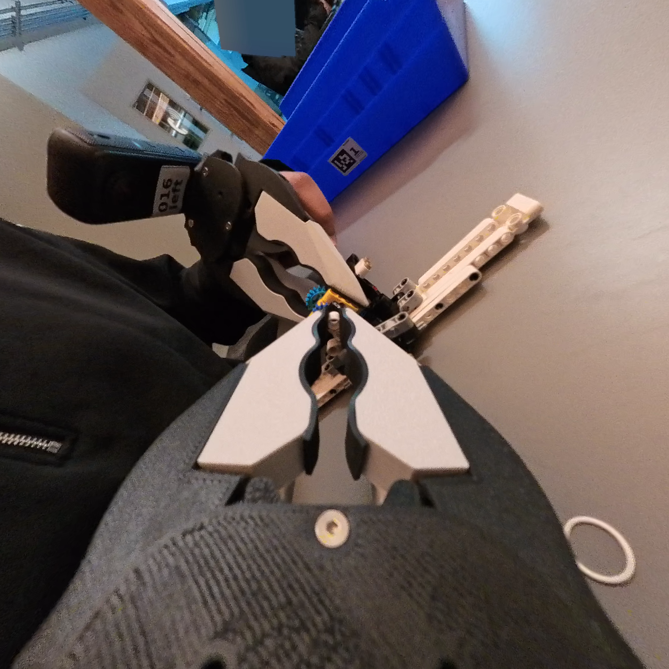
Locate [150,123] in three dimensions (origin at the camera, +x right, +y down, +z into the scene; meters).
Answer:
(-2.427, -2.776, 3.700)

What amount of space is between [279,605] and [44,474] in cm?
20.0

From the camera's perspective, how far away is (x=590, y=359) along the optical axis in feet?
0.363

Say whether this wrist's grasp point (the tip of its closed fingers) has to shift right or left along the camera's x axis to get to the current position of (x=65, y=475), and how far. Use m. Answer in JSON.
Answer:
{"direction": "left", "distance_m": 0.157}

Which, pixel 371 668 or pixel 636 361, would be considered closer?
pixel 371 668

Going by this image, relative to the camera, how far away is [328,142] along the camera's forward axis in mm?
319

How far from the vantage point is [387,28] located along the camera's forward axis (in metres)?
0.228

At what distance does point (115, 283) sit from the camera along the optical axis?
27.9 centimetres

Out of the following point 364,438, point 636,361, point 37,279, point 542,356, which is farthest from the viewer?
point 37,279

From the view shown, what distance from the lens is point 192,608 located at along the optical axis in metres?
0.041

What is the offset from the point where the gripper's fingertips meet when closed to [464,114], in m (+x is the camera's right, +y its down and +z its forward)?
(0.112, -0.175, 0.089)

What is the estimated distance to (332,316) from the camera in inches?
5.52

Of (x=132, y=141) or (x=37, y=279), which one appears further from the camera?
(x=37, y=279)

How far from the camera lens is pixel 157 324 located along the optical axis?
0.269m

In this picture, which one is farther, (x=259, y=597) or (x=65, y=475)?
(x=65, y=475)

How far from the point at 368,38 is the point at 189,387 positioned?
0.330 metres

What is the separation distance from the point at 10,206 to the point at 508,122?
3.969 m

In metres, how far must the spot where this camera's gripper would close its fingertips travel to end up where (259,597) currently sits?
0.123

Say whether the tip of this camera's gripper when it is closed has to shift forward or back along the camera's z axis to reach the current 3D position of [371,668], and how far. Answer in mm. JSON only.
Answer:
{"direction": "back", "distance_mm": 116}

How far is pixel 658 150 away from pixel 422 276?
112mm

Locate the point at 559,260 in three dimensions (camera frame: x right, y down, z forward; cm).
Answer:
(10.8, -3.6, 13.4)

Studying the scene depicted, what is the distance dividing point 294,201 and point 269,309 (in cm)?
7.5

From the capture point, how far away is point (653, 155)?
122 millimetres

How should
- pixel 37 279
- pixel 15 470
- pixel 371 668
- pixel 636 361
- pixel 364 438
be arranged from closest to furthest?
pixel 371 668
pixel 364 438
pixel 636 361
pixel 15 470
pixel 37 279

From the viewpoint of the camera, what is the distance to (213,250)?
0.709 ft

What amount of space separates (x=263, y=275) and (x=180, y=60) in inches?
69.04

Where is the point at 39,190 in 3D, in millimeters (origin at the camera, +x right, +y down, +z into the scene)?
(-2871, -1407, 2735)
